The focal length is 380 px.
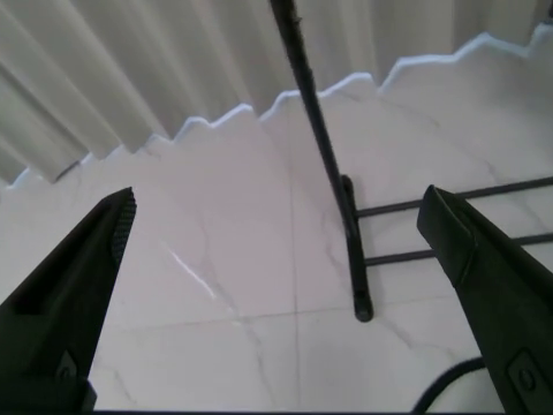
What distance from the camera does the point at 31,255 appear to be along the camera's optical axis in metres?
1.32

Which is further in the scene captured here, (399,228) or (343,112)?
(343,112)

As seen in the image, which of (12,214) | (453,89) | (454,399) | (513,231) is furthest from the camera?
(12,214)

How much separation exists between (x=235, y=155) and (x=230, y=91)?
247 millimetres

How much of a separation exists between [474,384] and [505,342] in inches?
27.70

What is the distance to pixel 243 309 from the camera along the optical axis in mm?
971

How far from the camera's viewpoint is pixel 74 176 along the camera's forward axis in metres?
1.52

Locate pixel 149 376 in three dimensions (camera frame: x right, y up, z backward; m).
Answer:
(-0.326, -0.433, -0.932)

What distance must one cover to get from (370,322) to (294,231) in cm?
32.2

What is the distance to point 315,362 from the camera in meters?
0.85

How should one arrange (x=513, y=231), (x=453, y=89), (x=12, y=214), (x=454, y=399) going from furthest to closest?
(x=12, y=214), (x=453, y=89), (x=513, y=231), (x=454, y=399)

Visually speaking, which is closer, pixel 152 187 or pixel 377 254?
pixel 377 254

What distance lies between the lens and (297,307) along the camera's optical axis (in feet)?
3.06

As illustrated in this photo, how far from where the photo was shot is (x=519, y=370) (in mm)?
154

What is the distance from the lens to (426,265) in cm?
89.3

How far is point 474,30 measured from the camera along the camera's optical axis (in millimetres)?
1219

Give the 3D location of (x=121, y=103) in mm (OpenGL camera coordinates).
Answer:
(-579, 390, -1362)

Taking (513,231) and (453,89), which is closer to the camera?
(513,231)

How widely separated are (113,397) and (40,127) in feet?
3.52

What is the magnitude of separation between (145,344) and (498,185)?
995 mm

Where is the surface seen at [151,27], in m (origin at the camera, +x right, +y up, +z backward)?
(-0.395, 0.570, -1.156)

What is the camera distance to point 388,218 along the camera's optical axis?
0.99 metres

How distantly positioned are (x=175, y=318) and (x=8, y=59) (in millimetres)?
1028
